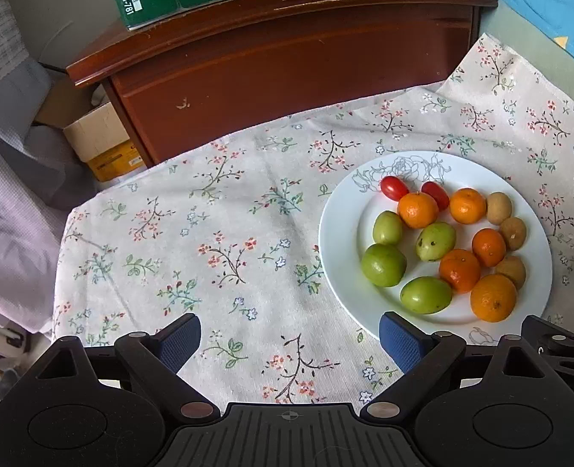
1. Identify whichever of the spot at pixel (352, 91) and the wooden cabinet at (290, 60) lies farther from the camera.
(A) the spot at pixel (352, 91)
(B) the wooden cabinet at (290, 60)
A
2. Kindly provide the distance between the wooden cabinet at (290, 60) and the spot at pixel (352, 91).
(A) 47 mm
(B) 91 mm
B
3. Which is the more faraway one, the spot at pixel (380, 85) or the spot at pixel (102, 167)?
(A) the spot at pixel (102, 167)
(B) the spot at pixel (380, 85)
A
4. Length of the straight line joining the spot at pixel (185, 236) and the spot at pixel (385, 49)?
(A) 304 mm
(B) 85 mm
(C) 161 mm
A
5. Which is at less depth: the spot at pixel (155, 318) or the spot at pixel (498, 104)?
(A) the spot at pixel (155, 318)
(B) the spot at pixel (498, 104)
A
